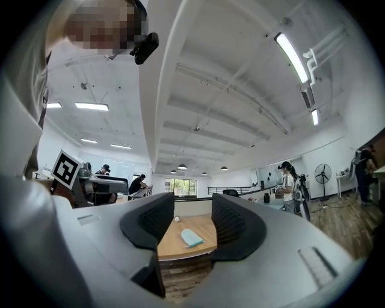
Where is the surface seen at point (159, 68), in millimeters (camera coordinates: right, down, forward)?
(-295, -745, 629)

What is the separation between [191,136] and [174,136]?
3.102 feet

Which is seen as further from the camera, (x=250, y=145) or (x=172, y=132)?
(x=250, y=145)

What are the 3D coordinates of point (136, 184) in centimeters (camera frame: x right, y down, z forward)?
(-220.8, 135.3, 317.6)

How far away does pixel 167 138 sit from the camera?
5.086m

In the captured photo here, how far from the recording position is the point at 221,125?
12.770ft

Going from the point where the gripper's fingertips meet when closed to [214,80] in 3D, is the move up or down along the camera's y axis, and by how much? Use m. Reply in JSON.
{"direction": "up", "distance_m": 1.639}

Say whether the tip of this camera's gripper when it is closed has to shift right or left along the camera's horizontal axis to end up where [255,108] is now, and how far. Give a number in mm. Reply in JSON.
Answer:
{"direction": "right", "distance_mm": 2003}

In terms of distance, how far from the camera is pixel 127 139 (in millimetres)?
5078

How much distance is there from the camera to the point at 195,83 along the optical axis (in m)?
2.083

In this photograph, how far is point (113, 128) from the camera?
3.923 m

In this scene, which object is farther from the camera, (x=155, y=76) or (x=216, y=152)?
(x=216, y=152)

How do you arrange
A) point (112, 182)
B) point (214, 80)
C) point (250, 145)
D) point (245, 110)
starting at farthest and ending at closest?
point (250, 145)
point (245, 110)
point (214, 80)
point (112, 182)

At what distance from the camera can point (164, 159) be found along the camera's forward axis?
7.043 meters

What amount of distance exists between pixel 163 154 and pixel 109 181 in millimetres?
6714

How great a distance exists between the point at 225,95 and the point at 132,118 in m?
3.750

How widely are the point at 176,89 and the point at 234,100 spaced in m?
1.789

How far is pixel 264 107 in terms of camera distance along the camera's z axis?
2.335 metres

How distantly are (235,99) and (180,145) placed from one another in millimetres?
3808

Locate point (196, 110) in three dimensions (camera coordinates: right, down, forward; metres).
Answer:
(0.139, -1.350, 2.906)

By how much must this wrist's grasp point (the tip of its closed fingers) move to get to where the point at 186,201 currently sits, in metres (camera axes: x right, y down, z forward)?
(-0.089, 0.759, 1.216)

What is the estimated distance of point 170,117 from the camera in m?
3.488

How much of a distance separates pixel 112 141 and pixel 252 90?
7558mm

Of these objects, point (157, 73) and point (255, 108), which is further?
point (255, 108)

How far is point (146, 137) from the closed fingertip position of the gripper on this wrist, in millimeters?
2008

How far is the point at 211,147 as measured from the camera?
6056 millimetres

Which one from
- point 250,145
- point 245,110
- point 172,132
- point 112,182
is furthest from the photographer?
point 250,145
